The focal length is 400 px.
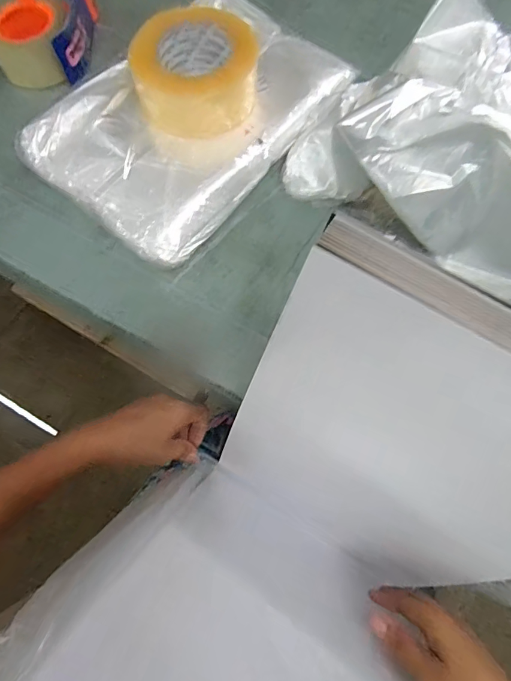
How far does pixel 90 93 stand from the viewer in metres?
0.441

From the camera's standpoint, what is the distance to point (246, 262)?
0.422m

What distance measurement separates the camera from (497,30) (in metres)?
0.366

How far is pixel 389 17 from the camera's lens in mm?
548

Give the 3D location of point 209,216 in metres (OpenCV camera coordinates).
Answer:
(-0.049, -0.132, 0.422)

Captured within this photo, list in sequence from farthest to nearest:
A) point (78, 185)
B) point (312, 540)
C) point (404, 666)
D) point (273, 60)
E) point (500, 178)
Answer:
1. point (273, 60)
2. point (78, 185)
3. point (312, 540)
4. point (500, 178)
5. point (404, 666)

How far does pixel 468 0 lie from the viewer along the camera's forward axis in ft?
1.149

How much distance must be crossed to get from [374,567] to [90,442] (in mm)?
276

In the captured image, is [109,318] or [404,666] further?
[109,318]

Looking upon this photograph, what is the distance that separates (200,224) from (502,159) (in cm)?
27.9

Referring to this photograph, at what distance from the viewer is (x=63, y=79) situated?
1.643 ft

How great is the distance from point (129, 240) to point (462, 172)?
0.318m

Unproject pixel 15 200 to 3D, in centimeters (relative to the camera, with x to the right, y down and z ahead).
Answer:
(-27.9, -16.2, 45.7)

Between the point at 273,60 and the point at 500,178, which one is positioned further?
the point at 273,60

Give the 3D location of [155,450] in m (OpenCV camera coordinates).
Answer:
(-0.090, 0.099, 0.357)

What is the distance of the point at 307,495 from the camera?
390 mm

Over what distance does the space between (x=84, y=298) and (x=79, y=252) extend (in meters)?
0.054

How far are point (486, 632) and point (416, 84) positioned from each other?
1.422 meters

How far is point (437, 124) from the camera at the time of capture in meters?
0.334

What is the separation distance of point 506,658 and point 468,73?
1459 millimetres

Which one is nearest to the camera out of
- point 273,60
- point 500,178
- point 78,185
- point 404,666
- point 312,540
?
point 404,666

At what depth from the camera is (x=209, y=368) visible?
38.6 centimetres

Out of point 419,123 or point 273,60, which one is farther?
point 273,60
